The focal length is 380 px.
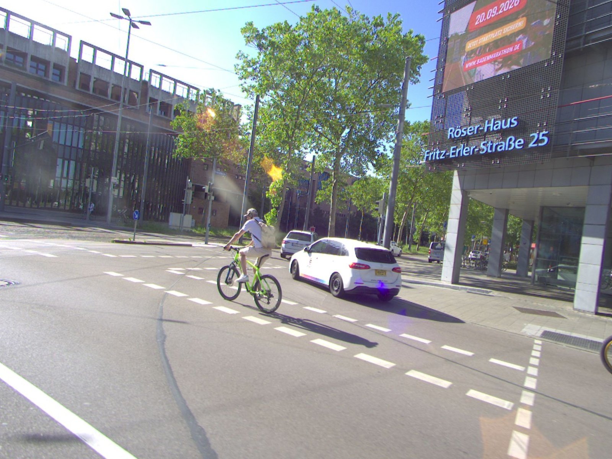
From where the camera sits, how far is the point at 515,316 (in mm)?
10158

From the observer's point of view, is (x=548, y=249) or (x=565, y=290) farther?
(x=548, y=249)

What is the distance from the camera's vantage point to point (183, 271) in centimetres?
1092

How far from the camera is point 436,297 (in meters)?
12.2

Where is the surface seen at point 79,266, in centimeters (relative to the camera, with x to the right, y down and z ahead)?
(-548, 87, 925)

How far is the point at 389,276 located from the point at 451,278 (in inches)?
296

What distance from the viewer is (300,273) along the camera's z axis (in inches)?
471

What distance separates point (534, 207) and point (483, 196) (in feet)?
11.3

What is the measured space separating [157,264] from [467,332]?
882cm

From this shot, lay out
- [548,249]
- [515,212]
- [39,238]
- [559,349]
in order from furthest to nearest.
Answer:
[515,212]
[548,249]
[39,238]
[559,349]

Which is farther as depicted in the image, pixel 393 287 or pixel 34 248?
pixel 34 248

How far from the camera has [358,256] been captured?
9546mm

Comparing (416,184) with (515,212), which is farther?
(416,184)

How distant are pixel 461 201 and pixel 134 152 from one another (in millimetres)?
43798

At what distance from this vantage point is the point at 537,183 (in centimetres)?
1329

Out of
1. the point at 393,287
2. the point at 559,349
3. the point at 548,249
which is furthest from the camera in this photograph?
the point at 548,249

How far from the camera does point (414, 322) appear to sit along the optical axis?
8.11 m

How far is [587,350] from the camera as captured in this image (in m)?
7.48

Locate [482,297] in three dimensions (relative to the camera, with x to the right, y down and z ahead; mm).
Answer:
(6211, 2290, 13088)

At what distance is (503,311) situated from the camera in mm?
10654

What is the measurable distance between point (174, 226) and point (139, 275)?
2404 cm

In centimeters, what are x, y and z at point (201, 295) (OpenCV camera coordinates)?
(-215, 131, 780)

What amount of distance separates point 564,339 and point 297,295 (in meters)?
6.08
